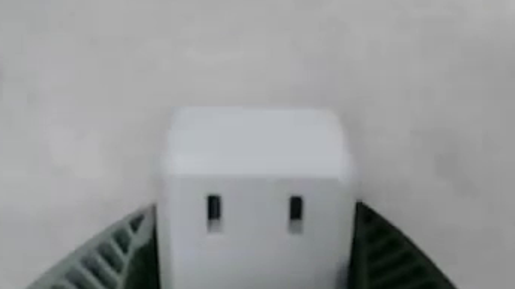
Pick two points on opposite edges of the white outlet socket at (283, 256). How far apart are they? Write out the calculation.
True size ~ 3.0 cm
Edges: (160, 254), (350, 258)
Size in the image = sqrt((350 - 160)**2 + (258 - 254)**2) = 190 px
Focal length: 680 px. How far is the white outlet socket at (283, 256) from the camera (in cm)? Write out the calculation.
Distance = focal length * true size / size in the image = 680 * 3.0 / 190 = 10.7 cm
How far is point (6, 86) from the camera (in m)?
0.11
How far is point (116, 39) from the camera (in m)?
0.11
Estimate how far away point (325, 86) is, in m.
0.11
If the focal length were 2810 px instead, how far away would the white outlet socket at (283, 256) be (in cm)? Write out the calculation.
Distance = focal length * true size / size in the image = 2810 * 3.0 / 190 = 44.4 cm
